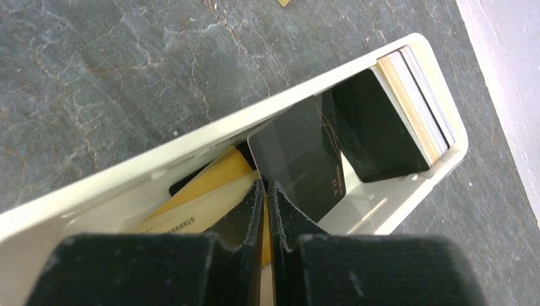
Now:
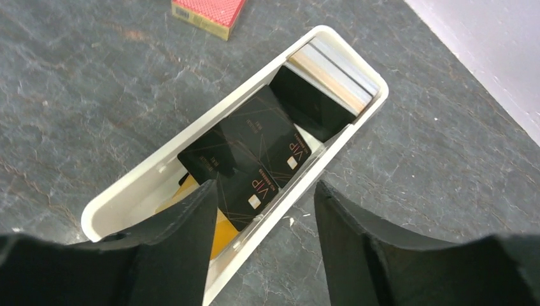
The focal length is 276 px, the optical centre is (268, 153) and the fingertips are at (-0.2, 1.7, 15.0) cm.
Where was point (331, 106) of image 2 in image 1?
[403, 144]
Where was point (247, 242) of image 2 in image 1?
out of view
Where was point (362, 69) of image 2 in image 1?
[446, 110]
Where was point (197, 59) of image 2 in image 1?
[239, 16]
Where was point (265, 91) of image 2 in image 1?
[326, 97]
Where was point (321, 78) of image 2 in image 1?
[403, 104]
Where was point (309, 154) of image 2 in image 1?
[342, 197]
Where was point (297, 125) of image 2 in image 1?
[342, 153]
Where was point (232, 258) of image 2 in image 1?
out of view
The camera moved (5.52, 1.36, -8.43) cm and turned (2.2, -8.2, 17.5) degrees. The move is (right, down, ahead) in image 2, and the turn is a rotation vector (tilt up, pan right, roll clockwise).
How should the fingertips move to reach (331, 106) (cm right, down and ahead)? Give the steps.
In image 1: (403, 144)
Lens distortion: small
With the camera's turn undone = (403, 144) rotated by (-2.2, 8.2, -17.5) degrees = (446, 104)
Shift in x = 446 - 331 = 115 px
Pixels from centre = 446 - 268 = 178 px
Depth = (focal length * move right - pixels from centre * move ahead) / shift = (276 * 5.52 - 178 * (-8.43)) / 115 = (1523.52 - (-1500.54)) / 115 = 3024.06 / 115 = 26.3 cm
Right of the camera = (x - centre x) * depth / focal length = (331 - 268) * 26.3 / 276 = 6.0 cm
Down from the camera = (y - centre y) * depth / focal length = (106 - 153) * 26.3 / 276 = -4.5 cm
From the fingertips = (right, down, depth) - fingertips = (6.0, -4.5, 26.3) - (-0.2, 1.7, 15.0) = (6.2, -6.2, 11.3) cm
Between the fingers? no
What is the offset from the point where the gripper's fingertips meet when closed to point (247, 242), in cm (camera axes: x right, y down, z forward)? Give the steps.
In image 1: out of view, so can't triangulate
Estimated depth ~ 19.0 cm
Right of the camera = (x - centre x) * depth / focal length = (247 - 268) * 19.0 / 276 = -1.4 cm
Down from the camera = (y - centre y) * depth / focal length = (242 - 153) * 19.0 / 276 = 6.1 cm
From the fingertips = (right, down, depth) - fingertips = (-1.4, 6.1, 19.0) - (-0.2, 1.7, 15.0) = (-1.2, 4.4, 4.0) cm
Between the fingers? no
